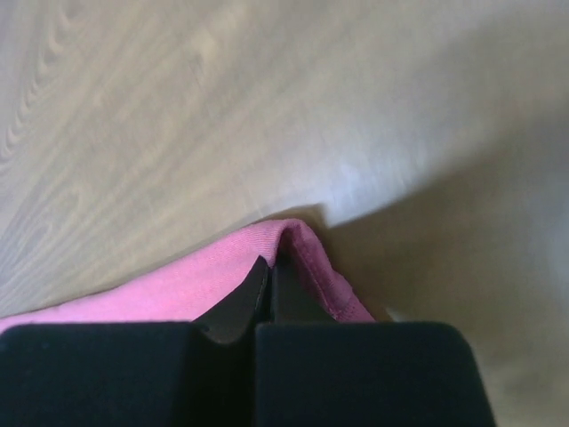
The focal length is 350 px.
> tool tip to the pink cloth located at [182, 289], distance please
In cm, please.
7.2
